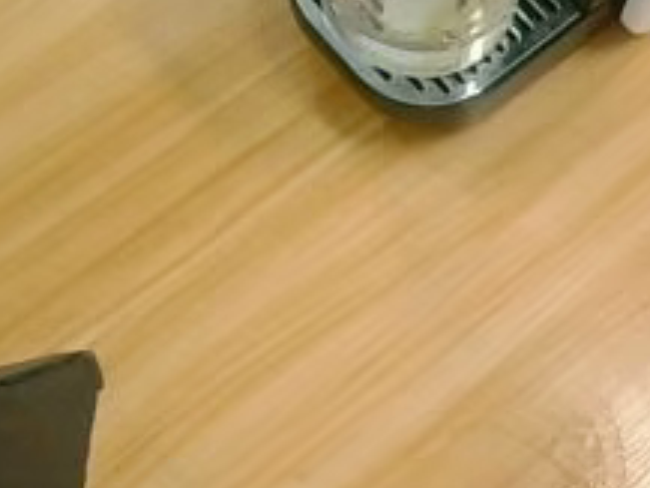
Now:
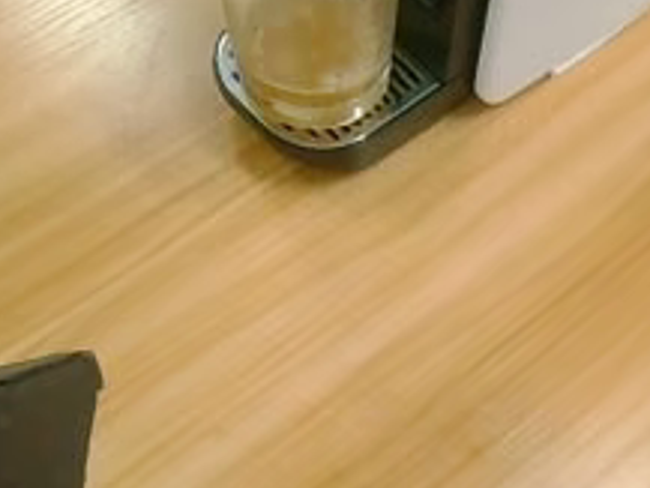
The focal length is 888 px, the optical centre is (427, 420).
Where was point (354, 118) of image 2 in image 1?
[469, 63]
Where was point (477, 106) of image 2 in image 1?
[620, 36]
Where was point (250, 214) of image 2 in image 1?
[332, 182]
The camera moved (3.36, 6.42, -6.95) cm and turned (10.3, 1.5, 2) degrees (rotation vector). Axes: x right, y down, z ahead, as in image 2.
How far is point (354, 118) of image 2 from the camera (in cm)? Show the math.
In image 1: (469, 63)
Lens distortion: small
Without the rotation = (469, 63) rotated by (-10.3, -1.5, -2) degrees = (435, 237)
Parallax in y = 237 - 118 = 119 px
Pixels from centre = 237 - 420 = -183 px
Depth = (focal length * move down - pixels from centre * move ahead) / parallax = (888 * 6.42 - (-183) * (-6.95)) / 119 = (5700.96 - 1271.85) / 119 = 4429.11 / 119 = 37.2 cm
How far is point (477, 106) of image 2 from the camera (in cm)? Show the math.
In image 1: (620, 36)
Lens distortion: small
Without the rotation = (620, 36) rotated by (-10.3, -1.5, -2) degrees = (575, 209)
Parallax in y = 209 - 106 = 103 px
Pixels from centre = 209 - 420 = -211 px
Depth = (focal length * move down - pixels from centre * move ahead) / parallax = (888 * 6.42 - (-211) * (-6.95)) / 103 = (5700.96 - 1466.45) / 103 = 4234.51 / 103 = 41.1 cm
